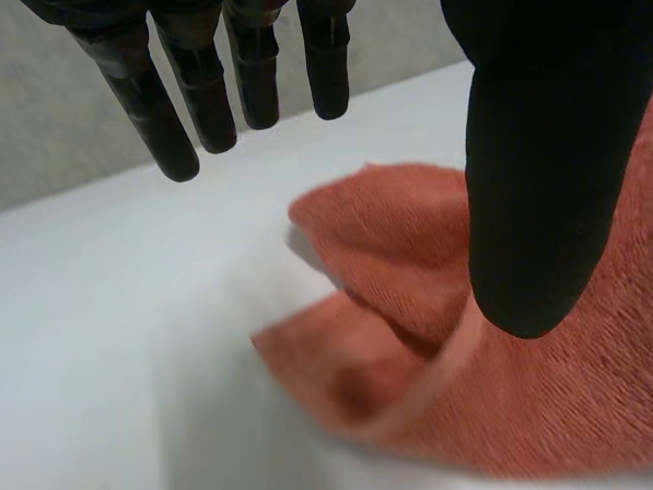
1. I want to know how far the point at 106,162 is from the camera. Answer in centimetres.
About 66.6 centimetres.
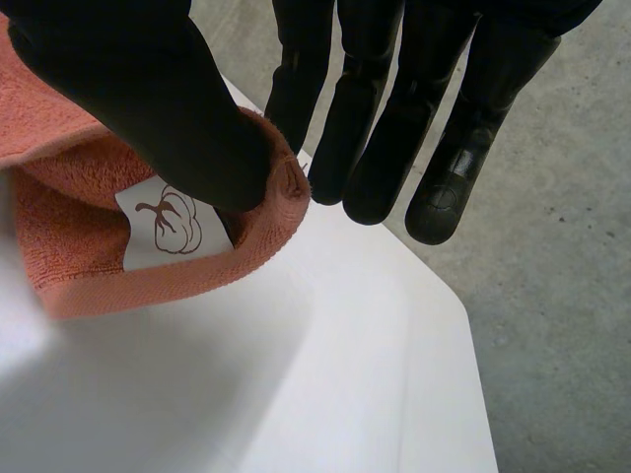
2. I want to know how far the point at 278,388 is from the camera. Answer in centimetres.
About 25.0 centimetres.
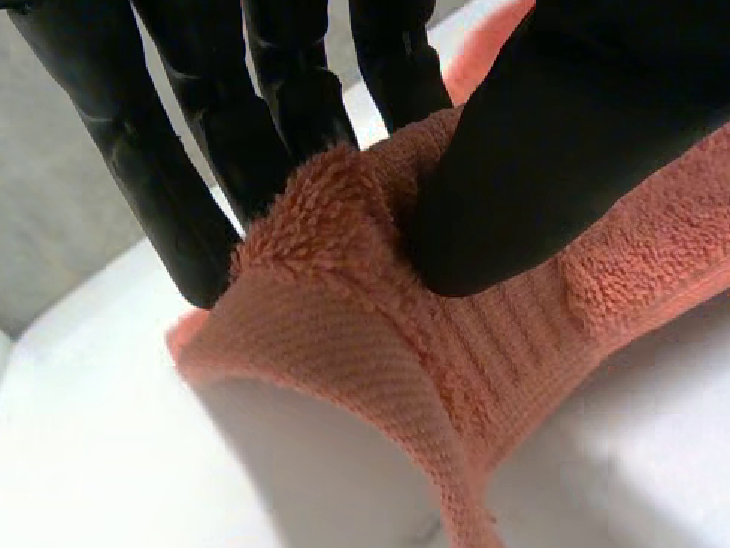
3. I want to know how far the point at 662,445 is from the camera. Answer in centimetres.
About 15.6 centimetres.
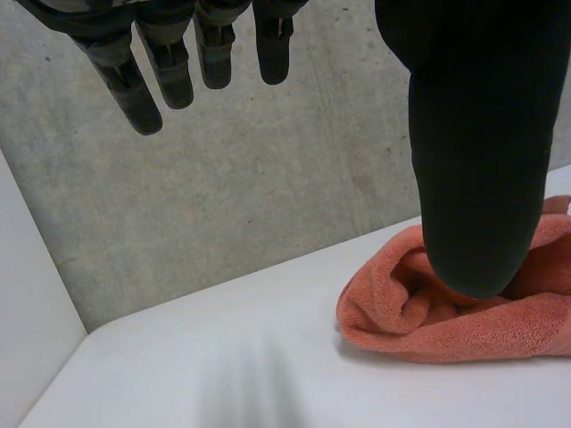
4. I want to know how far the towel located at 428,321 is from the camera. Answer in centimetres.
About 34.4 centimetres.
